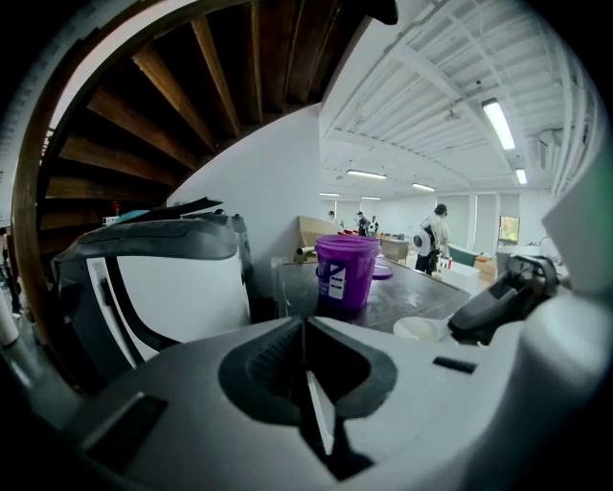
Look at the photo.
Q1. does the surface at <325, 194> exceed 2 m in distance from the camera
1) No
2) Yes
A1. 2)

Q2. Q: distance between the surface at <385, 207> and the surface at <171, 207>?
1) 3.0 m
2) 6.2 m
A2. 2)

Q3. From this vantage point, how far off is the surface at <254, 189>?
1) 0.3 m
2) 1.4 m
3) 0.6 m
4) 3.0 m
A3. 2)

